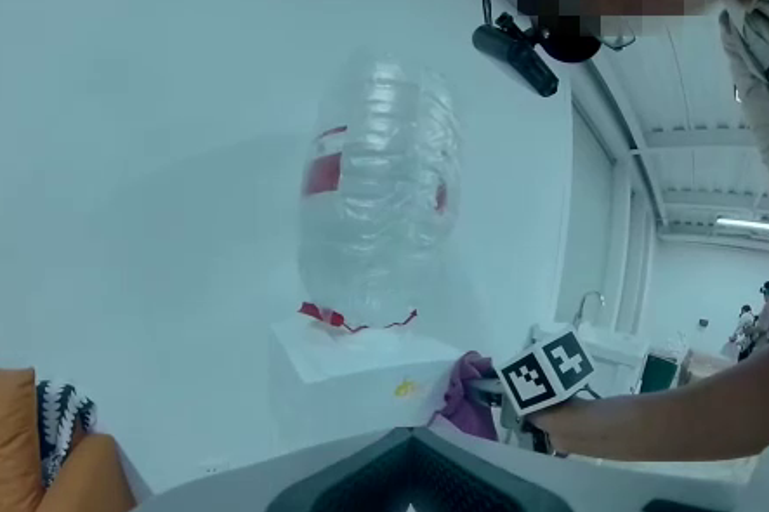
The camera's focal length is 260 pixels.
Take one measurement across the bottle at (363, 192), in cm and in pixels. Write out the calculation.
Real span ≈ 25.0 cm
Edges: (304, 187), (456, 200)
Apparent span = sqrt((456 - 304)^2 + (200 - 187)^2) = 153 px
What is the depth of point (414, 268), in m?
0.400
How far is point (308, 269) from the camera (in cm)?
40.4
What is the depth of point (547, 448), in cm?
27.7
